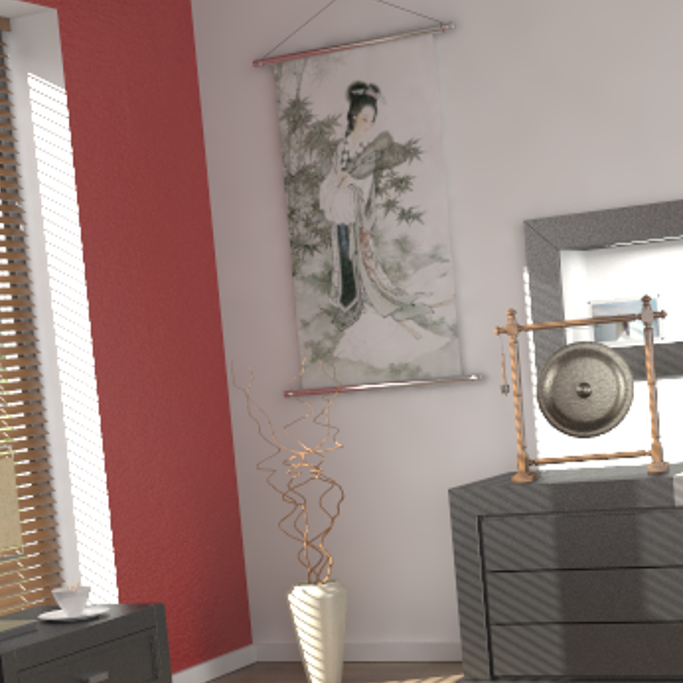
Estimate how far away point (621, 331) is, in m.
5.349
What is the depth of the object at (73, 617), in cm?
440.4
